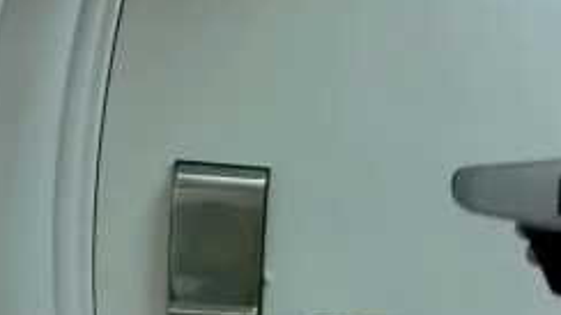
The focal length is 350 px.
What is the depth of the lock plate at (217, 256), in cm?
24.2
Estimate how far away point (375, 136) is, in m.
0.259
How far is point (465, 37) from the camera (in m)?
0.275
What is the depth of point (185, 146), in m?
0.233
